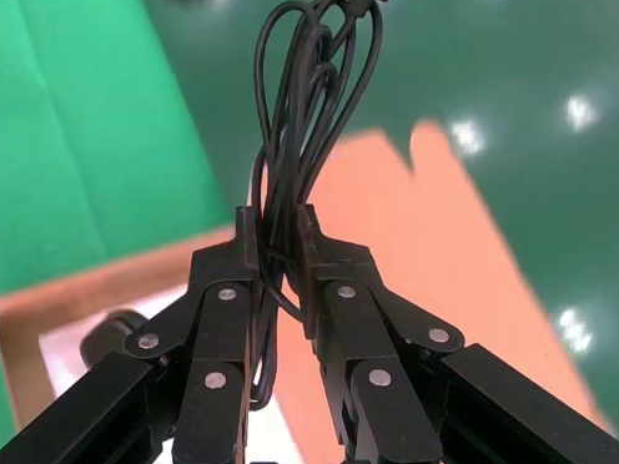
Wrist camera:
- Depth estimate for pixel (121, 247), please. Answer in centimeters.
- Roughly 40.3 cm from the viewpoint.
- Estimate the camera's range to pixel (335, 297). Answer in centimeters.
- Roughly 11.4 cm from the viewpoint.
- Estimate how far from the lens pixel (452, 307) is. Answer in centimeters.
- About 44.7 cm.
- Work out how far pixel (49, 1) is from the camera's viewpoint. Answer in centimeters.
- 44.9 cm or so.
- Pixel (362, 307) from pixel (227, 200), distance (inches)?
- Approximately 14.3 in.
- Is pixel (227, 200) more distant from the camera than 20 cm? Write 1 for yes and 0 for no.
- 1
